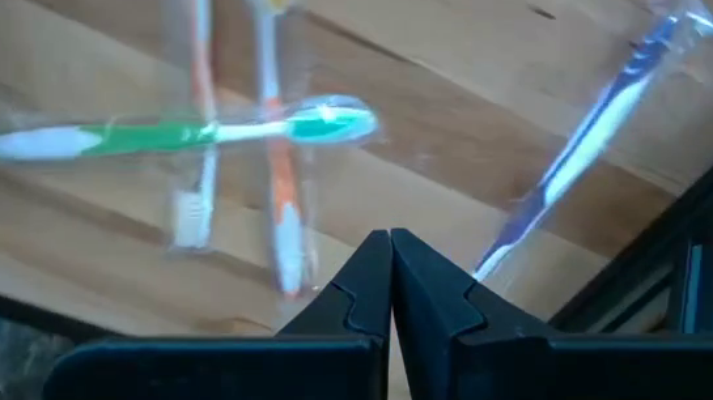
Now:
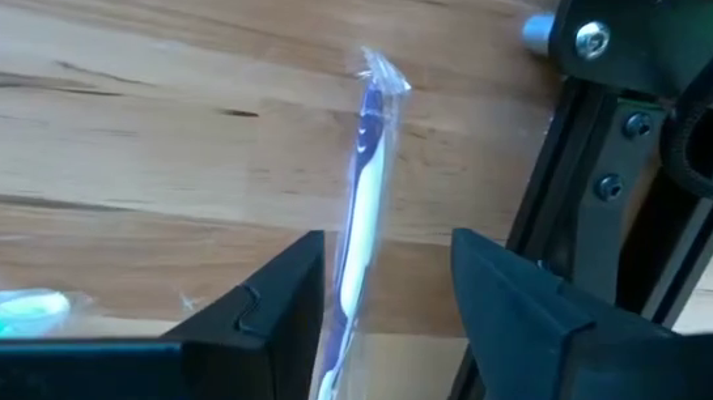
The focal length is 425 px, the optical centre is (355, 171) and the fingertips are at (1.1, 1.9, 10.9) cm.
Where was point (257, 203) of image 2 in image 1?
[516, 93]
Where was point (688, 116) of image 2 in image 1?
out of view
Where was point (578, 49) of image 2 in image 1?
out of view
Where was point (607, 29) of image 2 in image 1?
out of view
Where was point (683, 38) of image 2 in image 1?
out of view
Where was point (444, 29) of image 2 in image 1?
out of view
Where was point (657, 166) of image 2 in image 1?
out of view
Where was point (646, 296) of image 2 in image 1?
out of view
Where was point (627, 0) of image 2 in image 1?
out of view
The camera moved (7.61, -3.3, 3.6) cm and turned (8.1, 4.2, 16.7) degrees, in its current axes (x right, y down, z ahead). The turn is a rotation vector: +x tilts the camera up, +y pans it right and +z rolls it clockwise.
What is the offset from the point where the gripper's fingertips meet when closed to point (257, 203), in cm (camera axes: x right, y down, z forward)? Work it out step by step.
Same point in image 1: (516, 93)
Lens distortion: small
With the camera's turn undone = (516, 93) rotated by (-8.1, -4.2, -16.7) degrees = (459, 118)
Shift in x = 459 − 257 = 202 px
Pixels from centre = 459 − 355 = 104 px
Depth = (focal length × move right − pixels from centre × move ahead) ÷ shift = (425 × 7.61 − 104 × 3.6) ÷ 202 = (3234.25 − 374.4) ÷ 202 = 2859.85 ÷ 202 = 14.2 cm
Right of the camera = (x − centre x) × depth ÷ focal length = (257 − 355) × 14.2 ÷ 425 = -3.3 cm
Down from the camera = (y − centre y) × depth ÷ focal length = (203 − 171) × 14.2 ÷ 425 = 1.1 cm
Offset = (right, down, depth) − fingertips = (-3.3, 1.1, 14.2) − (1.1, 1.9, 10.9) = (-4.4, -0.8, 3.3) cm
Between the fingers? no
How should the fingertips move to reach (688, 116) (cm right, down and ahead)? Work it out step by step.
Same point in image 1: out of view, so can't triangulate
Estimated depth ≈ 11.3 cm
Right of the camera ≈ 9.0 cm
Down from the camera ≈ -1.5 cm
Offset = (right, down, depth) − fingertips = (9.0, -1.5, 11.3) − (1.1, 1.9, 10.9) = (7.9, -3.4, 0.4) cm
Between the fingers? no
